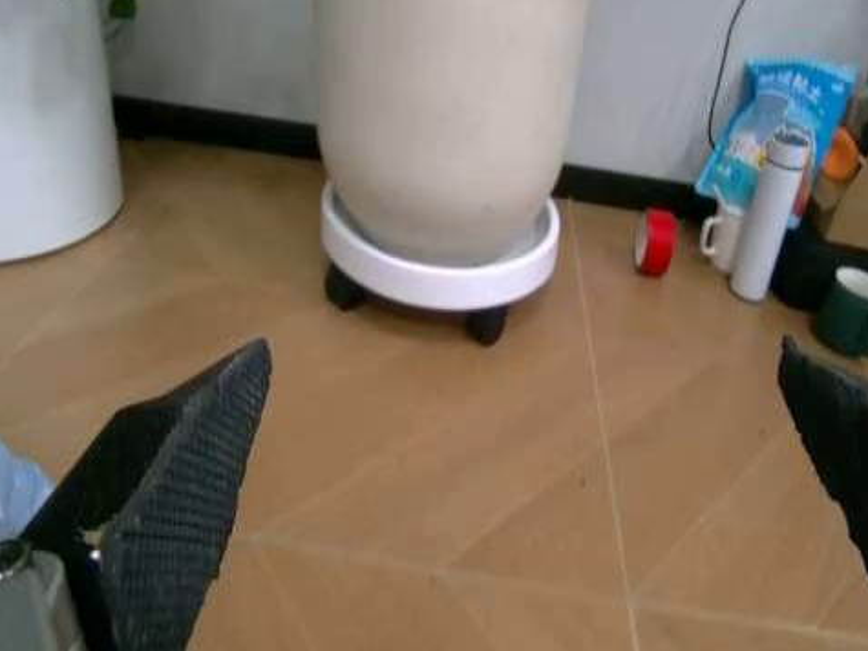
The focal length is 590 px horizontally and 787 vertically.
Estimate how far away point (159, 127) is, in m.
1.32
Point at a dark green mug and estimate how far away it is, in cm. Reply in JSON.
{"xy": [852, 309], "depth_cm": 96.7}
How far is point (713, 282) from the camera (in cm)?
113.8
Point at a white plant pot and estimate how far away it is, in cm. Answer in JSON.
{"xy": [448, 72], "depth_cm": 72.2}
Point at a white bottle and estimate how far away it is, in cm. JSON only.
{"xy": [766, 214], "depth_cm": 103.4}
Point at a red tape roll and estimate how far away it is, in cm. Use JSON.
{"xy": [656, 242], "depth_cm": 107.4}
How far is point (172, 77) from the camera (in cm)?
130.1
